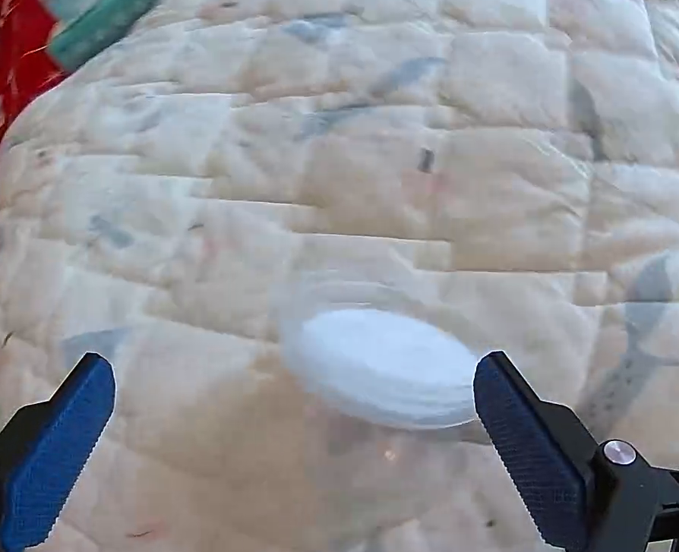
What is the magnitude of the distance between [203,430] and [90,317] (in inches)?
4.29

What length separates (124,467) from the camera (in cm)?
21.6

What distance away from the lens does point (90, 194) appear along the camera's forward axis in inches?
12.20

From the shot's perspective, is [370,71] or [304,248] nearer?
[304,248]

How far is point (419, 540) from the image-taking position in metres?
0.169

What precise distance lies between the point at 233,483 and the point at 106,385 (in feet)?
0.391

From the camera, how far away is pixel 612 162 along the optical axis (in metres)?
0.205

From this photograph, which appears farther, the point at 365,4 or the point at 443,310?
the point at 365,4

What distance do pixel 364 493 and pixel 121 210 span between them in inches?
9.38

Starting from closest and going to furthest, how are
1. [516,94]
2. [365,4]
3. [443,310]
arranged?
[443,310] → [516,94] → [365,4]

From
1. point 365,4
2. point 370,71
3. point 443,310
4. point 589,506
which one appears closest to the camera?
point 589,506

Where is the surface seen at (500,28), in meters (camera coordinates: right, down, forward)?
(0.109, -0.156, 0.260)

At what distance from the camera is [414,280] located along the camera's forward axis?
8.76 inches

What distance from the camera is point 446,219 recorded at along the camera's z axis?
22.8cm

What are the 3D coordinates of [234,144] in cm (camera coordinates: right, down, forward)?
(-6.9, -8.6, 29.5)

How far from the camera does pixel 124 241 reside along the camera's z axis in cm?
28.3

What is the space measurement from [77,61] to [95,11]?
6.7 centimetres

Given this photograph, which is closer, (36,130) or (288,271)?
(288,271)

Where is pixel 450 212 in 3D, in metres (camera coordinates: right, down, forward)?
(0.056, -0.031, 0.229)

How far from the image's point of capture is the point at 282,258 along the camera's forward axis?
25.2 centimetres

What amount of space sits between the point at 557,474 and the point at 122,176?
32.8cm

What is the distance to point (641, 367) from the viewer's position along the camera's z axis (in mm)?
156

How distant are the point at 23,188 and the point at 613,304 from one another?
45.2cm
